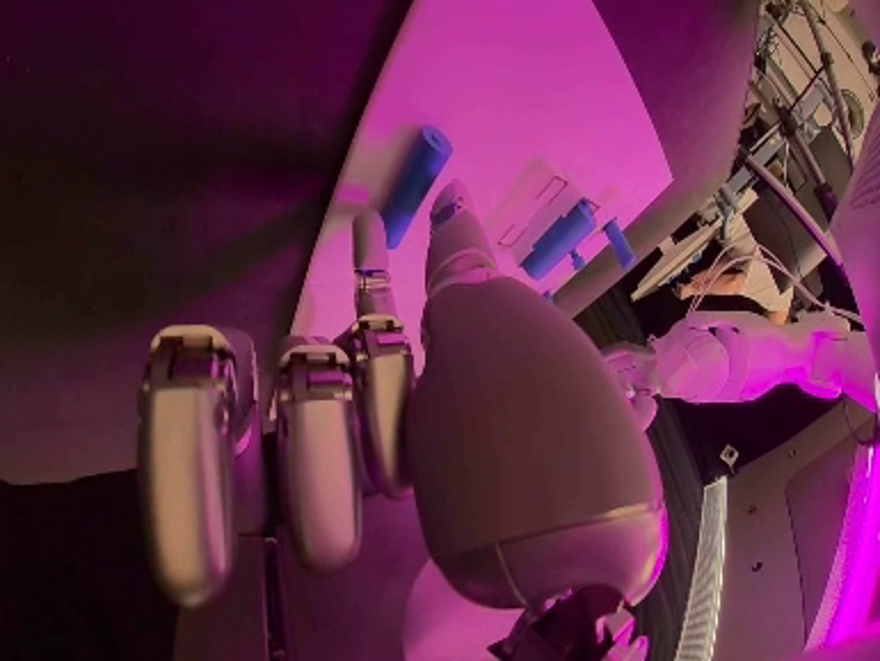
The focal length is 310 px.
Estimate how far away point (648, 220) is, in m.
0.399
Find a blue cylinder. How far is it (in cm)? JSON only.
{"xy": [577, 225], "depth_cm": 19.5}
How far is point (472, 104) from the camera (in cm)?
12.1
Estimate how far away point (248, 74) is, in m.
0.077
